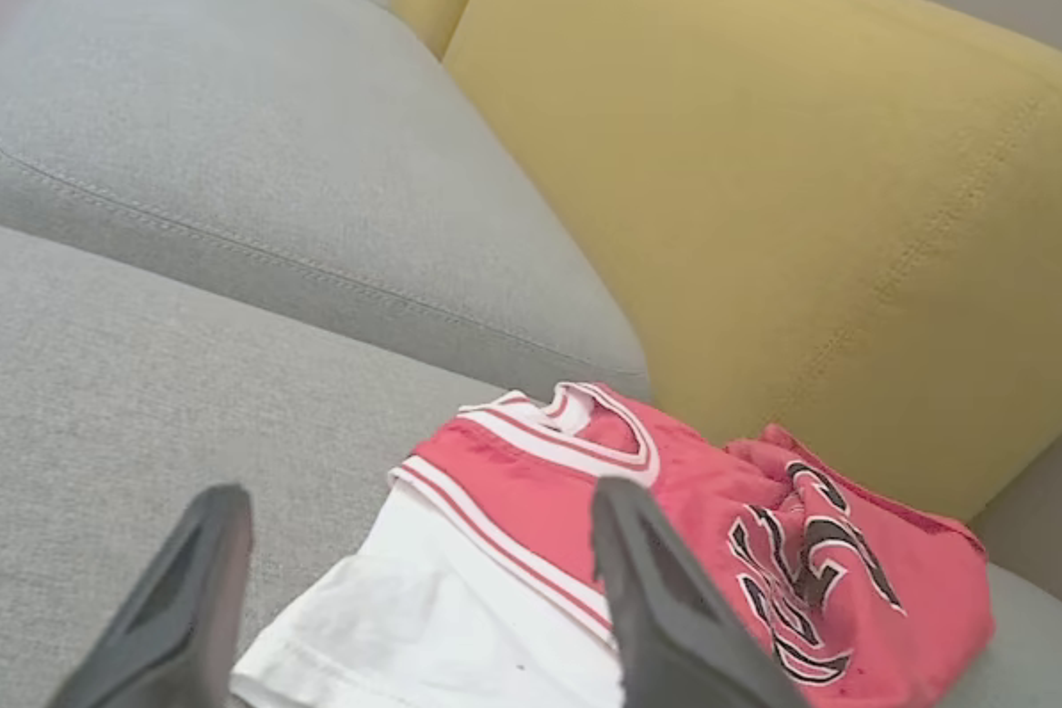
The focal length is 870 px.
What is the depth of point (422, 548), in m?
0.289
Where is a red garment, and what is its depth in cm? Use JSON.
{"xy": [847, 575], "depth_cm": 34.6}
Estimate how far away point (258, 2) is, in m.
0.948
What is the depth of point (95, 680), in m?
0.076
